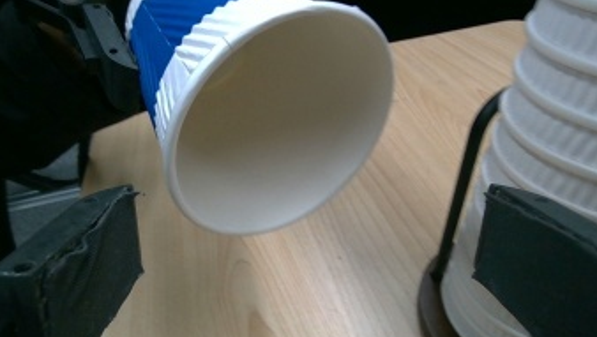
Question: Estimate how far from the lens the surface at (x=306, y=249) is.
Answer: 26.9 cm.

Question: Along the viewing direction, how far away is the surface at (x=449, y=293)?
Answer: It's about 20.9 cm away.

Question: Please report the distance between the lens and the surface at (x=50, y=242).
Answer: 6.4 cm, roughly.

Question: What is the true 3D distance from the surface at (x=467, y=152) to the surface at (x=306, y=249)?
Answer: About 13.3 cm.

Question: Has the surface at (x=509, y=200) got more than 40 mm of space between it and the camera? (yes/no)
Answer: yes

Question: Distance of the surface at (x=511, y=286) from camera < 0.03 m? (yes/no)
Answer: no

